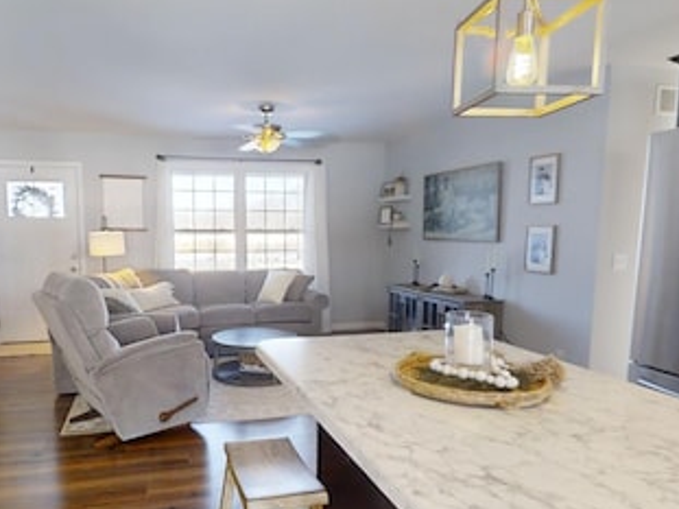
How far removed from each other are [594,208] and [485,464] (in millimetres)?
3319

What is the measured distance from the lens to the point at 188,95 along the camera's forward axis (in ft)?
13.1

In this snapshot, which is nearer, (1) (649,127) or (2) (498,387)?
(2) (498,387)

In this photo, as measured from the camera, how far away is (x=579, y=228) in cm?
402

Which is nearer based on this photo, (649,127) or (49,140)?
(649,127)

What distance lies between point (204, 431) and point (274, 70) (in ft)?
8.04

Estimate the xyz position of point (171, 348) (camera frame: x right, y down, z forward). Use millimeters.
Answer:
(-1077, 595, 3060)

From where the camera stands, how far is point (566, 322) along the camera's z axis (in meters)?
4.08

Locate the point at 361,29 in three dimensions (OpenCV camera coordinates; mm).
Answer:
(81, -1210, 2905)

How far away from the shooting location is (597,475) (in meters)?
0.97

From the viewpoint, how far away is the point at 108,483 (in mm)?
2438

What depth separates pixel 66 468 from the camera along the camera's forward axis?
256 cm

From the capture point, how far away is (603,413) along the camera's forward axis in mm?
1302

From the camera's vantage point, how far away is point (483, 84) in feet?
13.3

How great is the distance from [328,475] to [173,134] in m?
4.73

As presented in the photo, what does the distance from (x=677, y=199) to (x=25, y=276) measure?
226 inches

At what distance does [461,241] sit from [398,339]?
3.41m

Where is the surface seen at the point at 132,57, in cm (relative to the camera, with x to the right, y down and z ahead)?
(-132, -122, 310)

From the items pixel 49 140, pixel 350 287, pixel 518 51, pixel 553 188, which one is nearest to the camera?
pixel 518 51

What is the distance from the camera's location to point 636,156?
389 centimetres

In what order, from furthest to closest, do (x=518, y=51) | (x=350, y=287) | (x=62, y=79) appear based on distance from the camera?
(x=350, y=287) → (x=62, y=79) → (x=518, y=51)

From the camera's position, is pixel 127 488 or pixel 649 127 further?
pixel 649 127

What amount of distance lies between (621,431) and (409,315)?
428cm
